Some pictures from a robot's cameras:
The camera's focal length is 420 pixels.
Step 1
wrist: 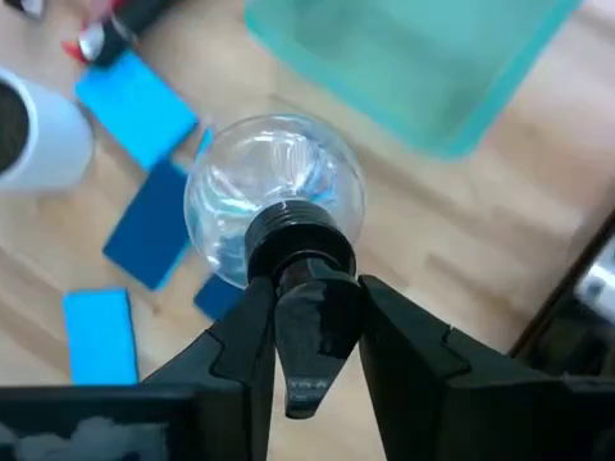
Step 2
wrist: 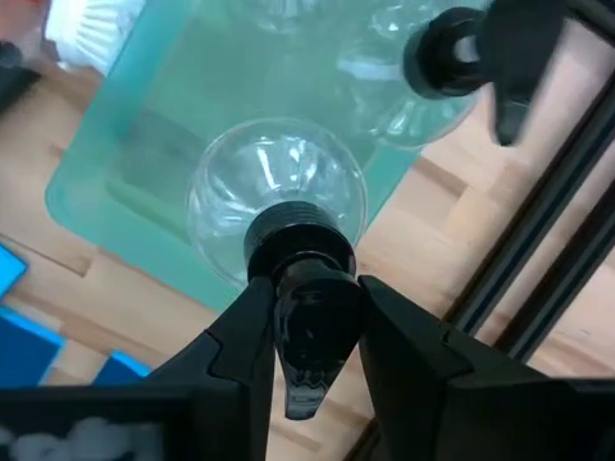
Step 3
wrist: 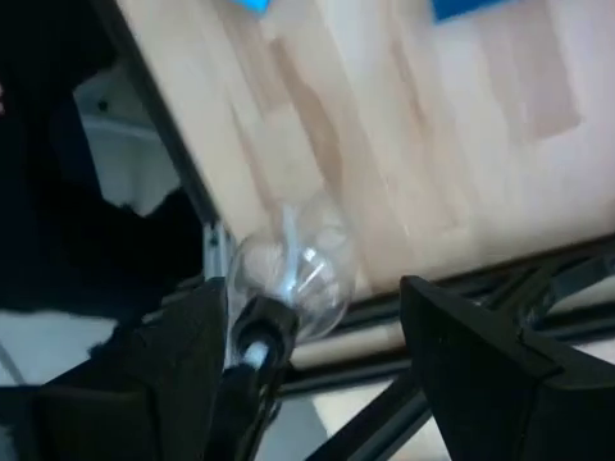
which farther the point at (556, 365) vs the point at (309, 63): point at (309, 63)
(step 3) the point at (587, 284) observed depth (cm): 29.3
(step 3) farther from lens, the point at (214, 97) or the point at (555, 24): point at (214, 97)
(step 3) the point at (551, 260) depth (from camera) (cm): 31.1
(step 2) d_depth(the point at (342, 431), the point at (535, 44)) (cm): 27.4
